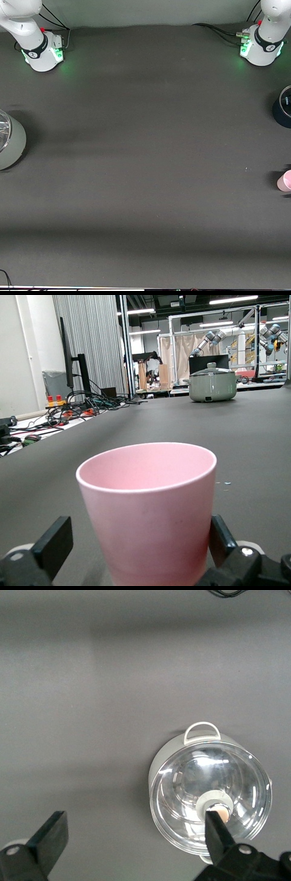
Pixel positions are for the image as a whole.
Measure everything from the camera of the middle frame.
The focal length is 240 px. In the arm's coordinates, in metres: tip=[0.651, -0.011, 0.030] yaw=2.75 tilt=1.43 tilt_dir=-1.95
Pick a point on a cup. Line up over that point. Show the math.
Cup: at (149, 520)
Going straight down, the gripper lands at: (141, 532)
Error right in the picture ≈ 0.012 m
Error up in the picture ≈ -0.056 m (measured parallel to the ground, though from here the point appears above the landing spot)
Picture right, in the arm's axes = (cos(yaw), sin(yaw)) = (cos(2.75), sin(2.75)) = (-0.924, 0.382)
Picture up, in the arm's axes = (-sin(yaw), cos(yaw)) = (-0.382, -0.924)
Move = error right × picture right + error up × picture up = 0.012 × (-0.924, 0.382) + (-0.056) × (-0.382, -0.924) = (0.010, 0.056) m
Target = tip + move = (0.651, -0.011) + (0.010, 0.056) = (0.661, 0.045) m
Length of the move = √(0.010² + 0.056²) = 0.057 m
Lined up before moving (within 0.02 m)? 0.057 ≥ 0.02, so no
